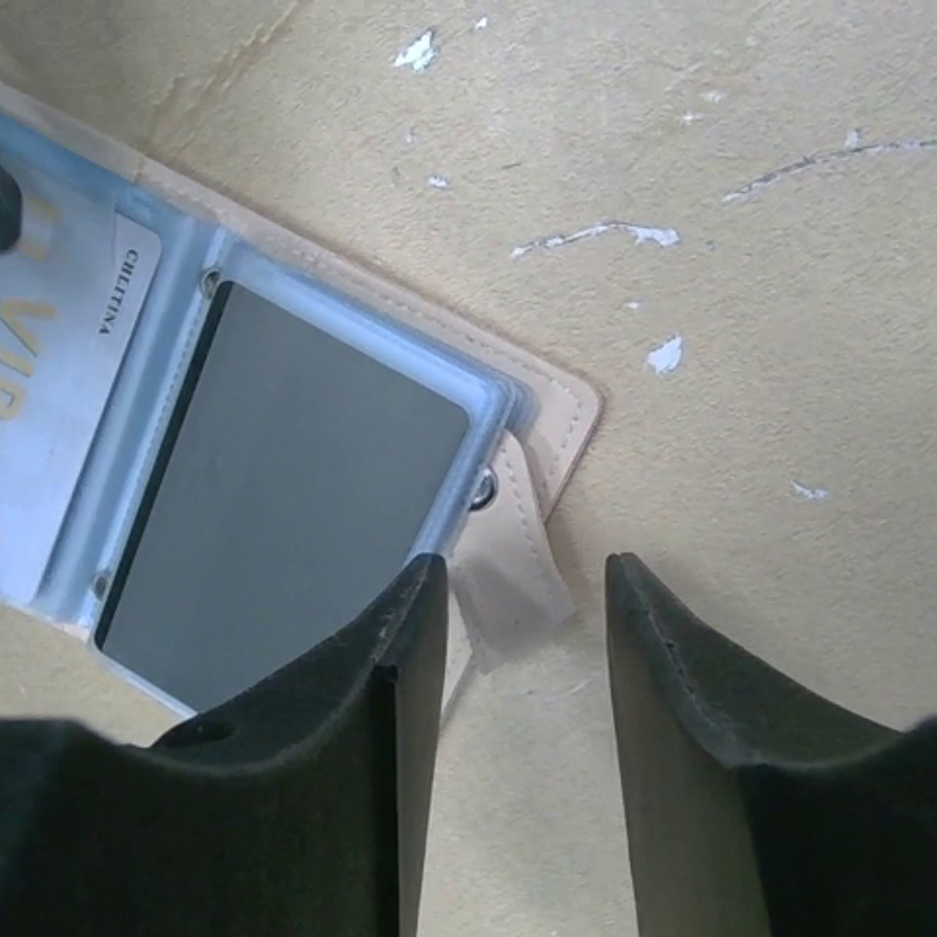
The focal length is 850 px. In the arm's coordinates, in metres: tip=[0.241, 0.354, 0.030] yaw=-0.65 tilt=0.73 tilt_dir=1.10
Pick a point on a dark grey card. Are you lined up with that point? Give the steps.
Dark grey card: at (307, 457)
Going straight down, the gripper lands at: (541, 541)
Error right in the picture: about -0.048 m
Error up in the picture: about 0.015 m
Picture right, in the arm's axes = (cos(yaw), sin(yaw)) = (cos(-0.65), sin(-0.65)) = (0.796, -0.605)
Picture up, in the arm's axes = (-sin(yaw), cos(yaw)) = (0.605, 0.796)
Move = error right * picture right + error up * picture up = -0.048 * (0.796, -0.605) + 0.015 * (0.605, 0.796) = (-0.029, 0.041) m
Target = tip + move = (0.241, 0.354) + (-0.029, 0.041) = (0.212, 0.395) m
Distance to move = sqrt((-0.029)^2 + 0.041^2) = 0.050 m
Lined up (within 0.02 m)? 0.050 >= 0.02, so no
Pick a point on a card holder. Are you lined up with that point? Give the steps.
Card holder: at (227, 244)
Going straight down, the gripper lands at: (541, 541)
Error right in the picture: about -0.062 m
Error up in the picture: about 0.057 m
Picture right, in the arm's axes = (cos(yaw), sin(yaw)) = (cos(-0.65), sin(-0.65)) = (0.796, -0.605)
Picture up, in the arm's axes = (-sin(yaw), cos(yaw)) = (0.605, 0.796)
Move = error right * picture right + error up * picture up = -0.062 * (0.796, -0.605) + 0.057 * (0.605, 0.796) = (-0.015, 0.083) m
Target = tip + move = (0.241, 0.354) + (-0.015, 0.083) = (0.226, 0.437) m
Distance to move = sqrt((-0.015)^2 + 0.083^2) = 0.084 m
Lined up (within 0.02 m)? 0.084 >= 0.02, so no
